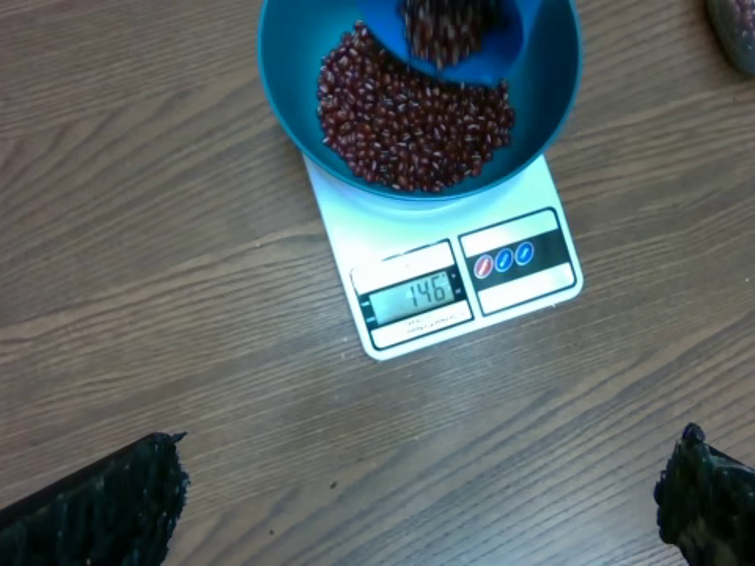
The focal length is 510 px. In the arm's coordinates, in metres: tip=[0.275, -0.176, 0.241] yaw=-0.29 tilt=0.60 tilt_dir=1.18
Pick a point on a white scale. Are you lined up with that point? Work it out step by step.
White scale: at (456, 264)
Going straight down, the gripper lands at: (403, 388)
Offset right in the image ~ 0.032 m
Offset up in the image ~ 0.081 m
Image right, in the arm's axes = (cos(yaw), sin(yaw)) = (cos(-0.29), sin(-0.29)) = (0.958, -0.286)
Image up, in the arm's axes = (-sin(yaw), cos(yaw)) = (0.286, 0.958)
Move = offset right * image right + offset up * image up = 0.032 * (0.958, -0.286) + 0.081 * (0.286, 0.958) = (0.054, 0.068) m
New position = tip + move = (0.275, -0.176) + (0.054, 0.068) = (0.329, -0.108) m
Distance to move = sqrt(0.054**2 + 0.068**2) = 0.087 m
Lined up (within 0.02 m)? 0.087 >= 0.02, so no
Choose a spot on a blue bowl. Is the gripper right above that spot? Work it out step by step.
Blue bowl: at (302, 24)
Going straight down, the gripper lands at: (403, 388)
Offset right in the image ~ -0.064 m
Offset up in the image ~ 0.208 m
Image right, in the arm's axes = (cos(yaw), sin(yaw)) = (cos(-0.29), sin(-0.29)) = (0.958, -0.286)
Image up, in the arm's axes = (-sin(yaw), cos(yaw)) = (0.286, 0.958)
Move = offset right * image right + offset up * image up = -0.064 * (0.958, -0.286) + 0.208 * (0.286, 0.958) = (-0.002, 0.218) m
New position = tip + move = (0.275, -0.176) + (-0.002, 0.218) = (0.273, 0.042) m
Distance to move = sqrt((-0.002)**2 + 0.218**2) = 0.218 m
Lined up (within 0.02 m)? 0.218 >= 0.02, so no
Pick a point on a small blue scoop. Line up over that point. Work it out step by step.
Small blue scoop: at (482, 69)
Going straight down, the gripper lands at: (403, 388)
Offset right in the image ~ 0.043 m
Offset up in the image ~ 0.198 m
Image right, in the arm's axes = (cos(yaw), sin(yaw)) = (cos(-0.29), sin(-0.29)) = (0.958, -0.286)
Image up, in the arm's axes = (-sin(yaw), cos(yaw)) = (0.286, 0.958)
Move = offset right * image right + offset up * image up = 0.043 * (0.958, -0.286) + 0.198 * (0.286, 0.958) = (0.098, 0.177) m
New position = tip + move = (0.275, -0.176) + (0.098, 0.177) = (0.373, 0.001) m
Distance to move = sqrt(0.098**2 + 0.177**2) = 0.202 m
Lined up before the move (within 0.02 m)? 0.202 >= 0.02, so no
